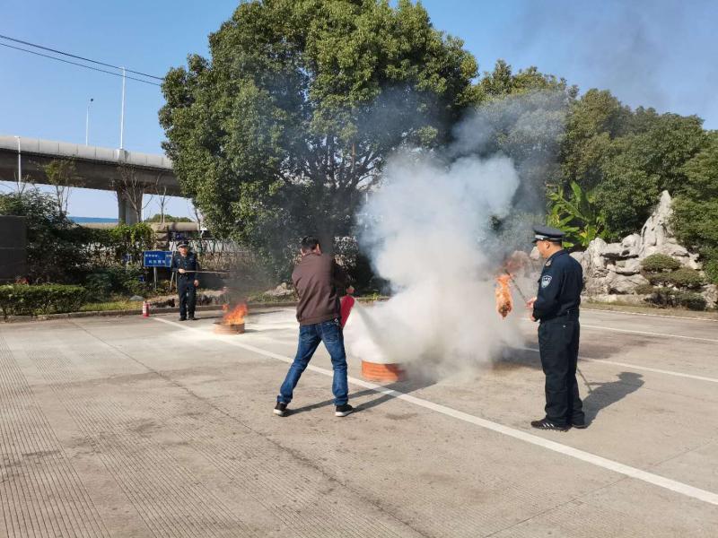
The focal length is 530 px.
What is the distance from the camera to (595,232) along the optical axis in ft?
71.4

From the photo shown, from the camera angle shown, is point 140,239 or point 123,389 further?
point 140,239

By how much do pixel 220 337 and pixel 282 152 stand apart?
6985 mm

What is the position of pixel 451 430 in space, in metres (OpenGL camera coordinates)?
(0.82, -1.43, -4.67)

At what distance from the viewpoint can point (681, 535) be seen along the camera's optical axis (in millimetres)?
2961

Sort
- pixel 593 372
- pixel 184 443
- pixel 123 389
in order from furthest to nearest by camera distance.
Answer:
pixel 593 372, pixel 123 389, pixel 184 443

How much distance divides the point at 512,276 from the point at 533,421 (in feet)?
9.21

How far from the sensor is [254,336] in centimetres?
973

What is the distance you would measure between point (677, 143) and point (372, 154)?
36.5 ft

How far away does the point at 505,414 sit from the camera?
16.9 feet

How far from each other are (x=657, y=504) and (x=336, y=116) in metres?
12.8

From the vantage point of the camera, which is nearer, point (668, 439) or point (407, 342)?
point (668, 439)

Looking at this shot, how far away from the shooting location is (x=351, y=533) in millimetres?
2961

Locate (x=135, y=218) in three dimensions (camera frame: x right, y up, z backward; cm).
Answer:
(-1599, 364, -3784)

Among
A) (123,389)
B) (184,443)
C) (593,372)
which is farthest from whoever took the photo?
(593,372)

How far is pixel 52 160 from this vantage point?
30000 mm

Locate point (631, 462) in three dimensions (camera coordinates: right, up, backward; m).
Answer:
(2.07, -1.47, -4.01)

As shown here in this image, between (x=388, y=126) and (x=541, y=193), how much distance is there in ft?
26.6

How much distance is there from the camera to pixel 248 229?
1598cm

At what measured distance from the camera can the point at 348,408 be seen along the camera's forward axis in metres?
5.09

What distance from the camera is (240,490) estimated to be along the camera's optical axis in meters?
3.45

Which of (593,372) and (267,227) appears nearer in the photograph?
(593,372)

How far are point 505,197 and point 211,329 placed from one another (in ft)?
20.1
